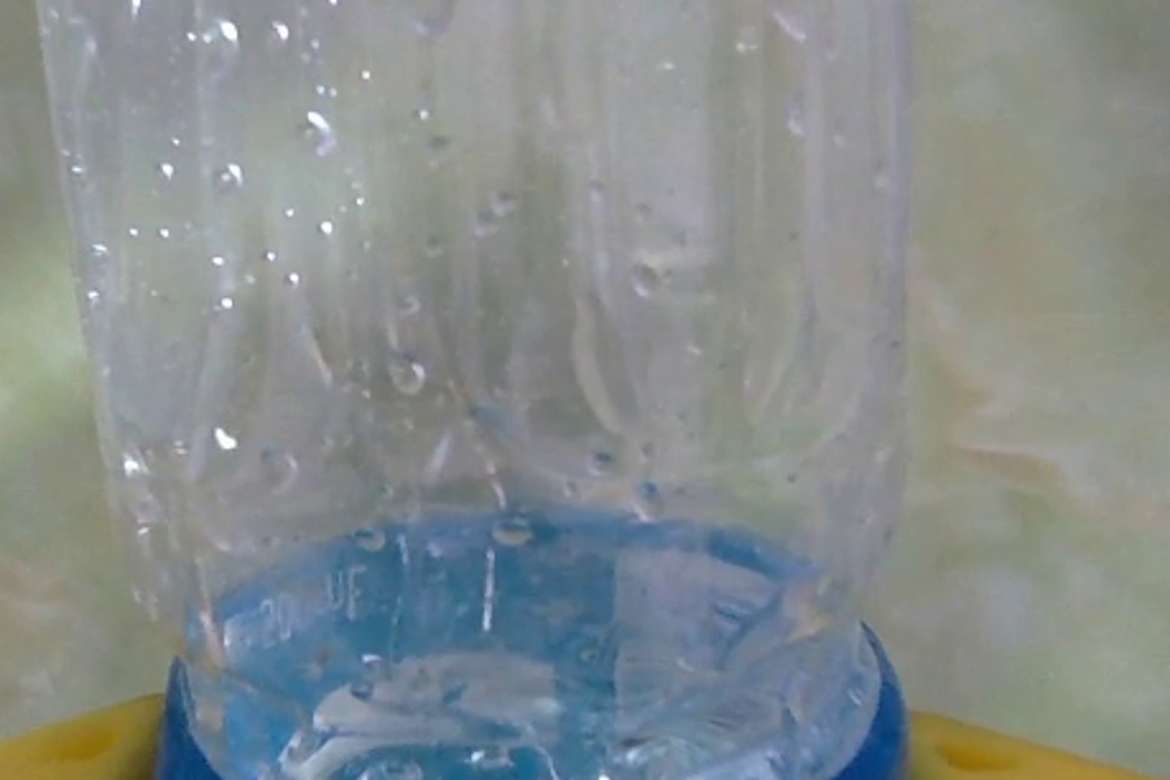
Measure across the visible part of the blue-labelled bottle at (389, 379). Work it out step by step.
Physical size ≈ 13.3 cm
Edge pixels: (95, 379), (901, 379)
Apparent size = 901 - 95 = 806 px
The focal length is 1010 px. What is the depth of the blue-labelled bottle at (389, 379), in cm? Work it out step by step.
Distance from the camera = focal length × physical size / apparent size = 1010 × 13.3 / 806 = 16.7 cm
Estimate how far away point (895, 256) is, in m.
0.17
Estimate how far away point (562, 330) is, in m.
0.16
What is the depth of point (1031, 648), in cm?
18.6
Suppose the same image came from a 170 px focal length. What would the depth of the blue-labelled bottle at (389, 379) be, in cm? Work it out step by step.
Distance from the camera = focal length × physical size / apparent size = 170 × 13.3 / 806 = 2.8 cm
